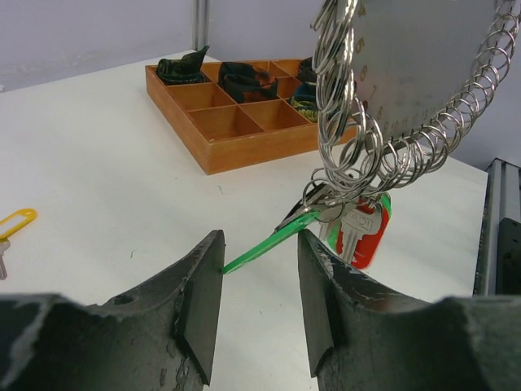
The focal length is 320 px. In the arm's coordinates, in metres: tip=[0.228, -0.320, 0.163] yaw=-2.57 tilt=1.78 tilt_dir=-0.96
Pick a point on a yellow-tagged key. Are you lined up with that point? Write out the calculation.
Yellow-tagged key: at (13, 223)
Going straight down, the gripper lands at: (233, 374)
Error right in the picture ≈ -0.229 m
Error up in the picture ≈ 0.122 m
Picture right, in the arm's axes = (cos(yaw), sin(yaw)) = (cos(-2.57), sin(-2.57)) = (-0.841, -0.541)
Picture up, in the arm's axes = (-sin(yaw), cos(yaw)) = (0.541, -0.841)
Move = error right · picture right + error up · picture up = -0.229 · (-0.841, -0.541) + 0.122 · (0.541, -0.841) = (0.259, 0.021) m
Goal = tip + move = (0.228, -0.320) + (0.259, 0.021) = (0.487, -0.299) m
Distance to move = √(0.259² + 0.021²) = 0.260 m
Lined up (within 0.02 m)? 0.260 ≥ 0.02, so no
